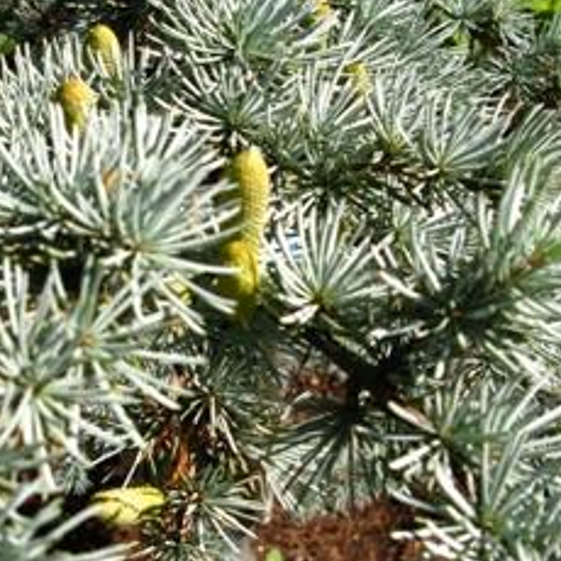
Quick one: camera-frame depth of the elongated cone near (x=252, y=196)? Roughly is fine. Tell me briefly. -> About 0.72 metres from the camera.
